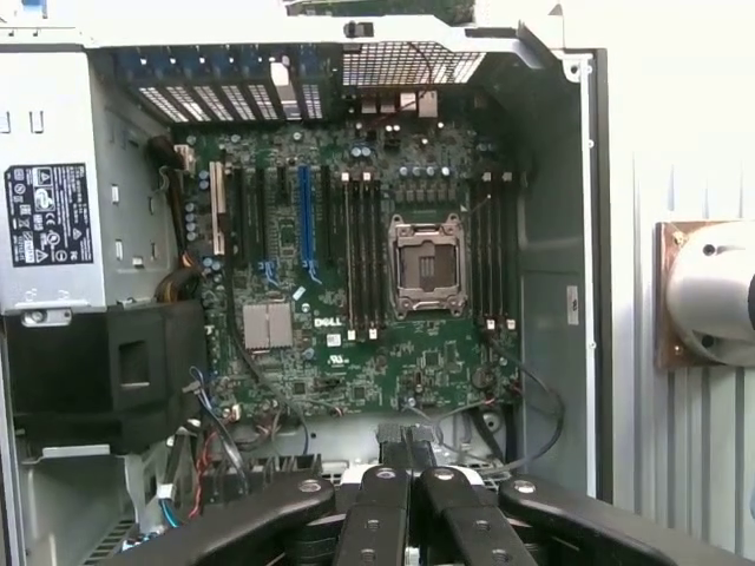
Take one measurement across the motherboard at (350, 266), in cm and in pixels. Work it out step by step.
Physical size ≈ 28.0 cm
Endpoints: (343, 123), (359, 411)
Size in pixels = √((359 − 343)² + (411 − 123)²) = 288 px
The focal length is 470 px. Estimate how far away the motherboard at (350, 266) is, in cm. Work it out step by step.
Distance = focal length × physical size / size in pixels = 470 × 28.0 / 288 = 45.7 cm
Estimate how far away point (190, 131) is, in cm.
43.4
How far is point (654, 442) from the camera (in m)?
0.507
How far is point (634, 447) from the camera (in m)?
0.506
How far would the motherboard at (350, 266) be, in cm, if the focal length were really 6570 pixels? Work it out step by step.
Distance = focal length × physical size / size in pixels = 6570 × 28.0 / 288 = 638.8 cm
